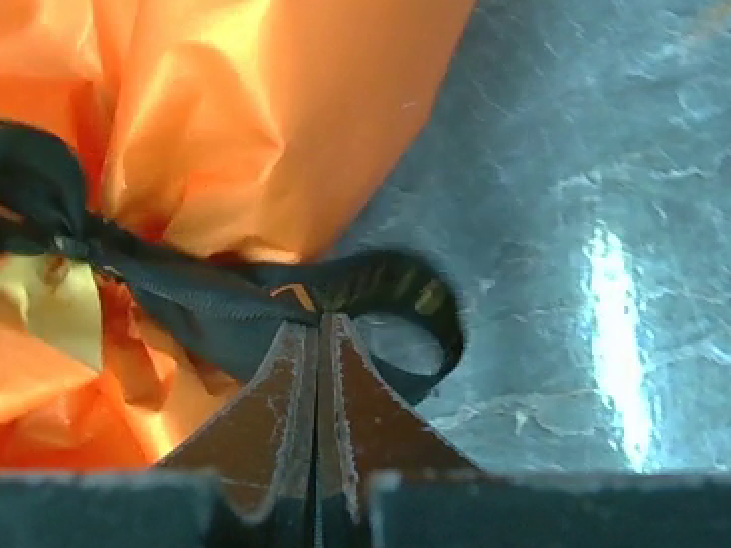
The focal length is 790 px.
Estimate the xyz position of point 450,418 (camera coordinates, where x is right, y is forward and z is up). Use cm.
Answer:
(2.8, 26.9, -4.8)

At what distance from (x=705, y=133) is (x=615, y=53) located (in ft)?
0.122

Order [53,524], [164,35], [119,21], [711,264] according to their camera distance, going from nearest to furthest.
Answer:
[53,524] < [164,35] < [119,21] < [711,264]

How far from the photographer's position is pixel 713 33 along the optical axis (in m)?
0.239

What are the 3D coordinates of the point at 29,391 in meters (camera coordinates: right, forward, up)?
(-0.070, 0.161, -0.024)

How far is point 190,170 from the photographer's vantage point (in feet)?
0.598

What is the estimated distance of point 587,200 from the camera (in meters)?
0.252

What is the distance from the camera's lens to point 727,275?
246 mm

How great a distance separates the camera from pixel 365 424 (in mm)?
92

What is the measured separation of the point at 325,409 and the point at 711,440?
195 mm

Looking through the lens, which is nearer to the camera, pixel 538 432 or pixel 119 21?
pixel 119 21

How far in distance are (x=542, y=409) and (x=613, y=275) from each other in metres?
0.050

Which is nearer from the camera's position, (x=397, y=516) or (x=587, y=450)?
(x=397, y=516)

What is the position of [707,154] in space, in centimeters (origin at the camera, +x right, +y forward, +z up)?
(10.5, 24.3, 3.7)

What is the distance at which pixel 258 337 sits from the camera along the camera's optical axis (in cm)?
16.8

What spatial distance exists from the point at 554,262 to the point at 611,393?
0.045 m

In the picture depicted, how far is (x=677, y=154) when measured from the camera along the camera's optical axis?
0.805 ft

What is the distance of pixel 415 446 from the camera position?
0.087 metres

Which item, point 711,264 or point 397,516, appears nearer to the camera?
point 397,516

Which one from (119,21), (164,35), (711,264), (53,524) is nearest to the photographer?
(53,524)

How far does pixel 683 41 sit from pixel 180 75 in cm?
16.0

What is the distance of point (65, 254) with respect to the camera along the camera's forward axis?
6.97 inches

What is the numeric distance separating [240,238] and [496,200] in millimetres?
106
